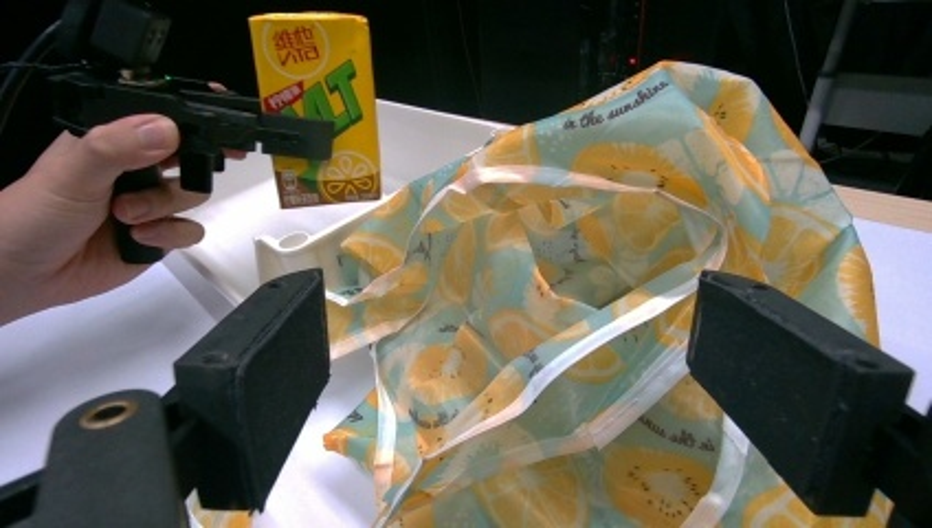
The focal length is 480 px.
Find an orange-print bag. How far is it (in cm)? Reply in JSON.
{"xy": [535, 423], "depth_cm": 15.9}
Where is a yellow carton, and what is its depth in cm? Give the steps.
Pixel: (313, 53)
Opposite edges: (269, 112), (374, 101)
Apparent size = √((374 - 269)² + (112 - 101)²) = 106 px
Physical size ≈ 6.0 cm
Depth = focal length · physical size / apparent size = 480 · 6.0 / 106 = 27.2 cm
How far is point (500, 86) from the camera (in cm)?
161.6
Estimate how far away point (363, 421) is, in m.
0.211
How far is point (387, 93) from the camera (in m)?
1.631
